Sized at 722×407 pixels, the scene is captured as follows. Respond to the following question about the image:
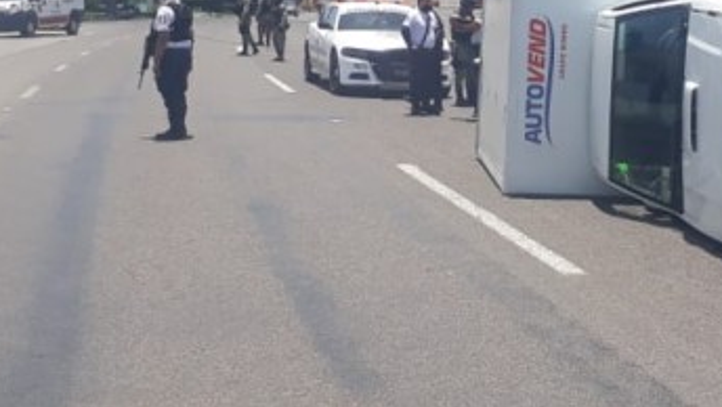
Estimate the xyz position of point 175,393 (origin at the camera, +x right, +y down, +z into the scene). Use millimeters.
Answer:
(-832, 854, 7365)

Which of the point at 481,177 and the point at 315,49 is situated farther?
the point at 315,49

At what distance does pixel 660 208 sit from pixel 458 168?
4.27 meters

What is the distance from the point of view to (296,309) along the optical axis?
9.19 m

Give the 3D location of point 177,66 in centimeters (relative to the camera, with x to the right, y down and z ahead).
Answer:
(-215, -162, 1891)

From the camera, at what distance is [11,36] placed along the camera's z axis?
202 feet

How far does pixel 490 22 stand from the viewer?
49.9 feet

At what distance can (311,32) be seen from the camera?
30.9m

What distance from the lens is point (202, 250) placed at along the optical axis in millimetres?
11320

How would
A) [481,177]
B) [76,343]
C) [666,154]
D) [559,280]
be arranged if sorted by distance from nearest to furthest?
1. [76,343]
2. [559,280]
3. [666,154]
4. [481,177]

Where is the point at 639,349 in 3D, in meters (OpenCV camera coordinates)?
(1.41, 0.74, 8.04)

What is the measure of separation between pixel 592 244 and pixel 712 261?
0.98 meters

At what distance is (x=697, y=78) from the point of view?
11259mm

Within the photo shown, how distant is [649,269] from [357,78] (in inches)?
648

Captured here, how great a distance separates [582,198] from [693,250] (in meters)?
2.66

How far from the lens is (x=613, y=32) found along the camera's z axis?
42.0ft

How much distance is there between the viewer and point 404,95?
27077 millimetres

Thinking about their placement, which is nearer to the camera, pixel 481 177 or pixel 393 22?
pixel 481 177

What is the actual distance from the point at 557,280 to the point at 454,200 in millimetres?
3830

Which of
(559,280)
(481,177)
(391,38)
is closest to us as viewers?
(559,280)

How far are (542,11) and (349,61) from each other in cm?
1316

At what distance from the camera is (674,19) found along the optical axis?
11710 millimetres

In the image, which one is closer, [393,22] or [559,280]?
[559,280]
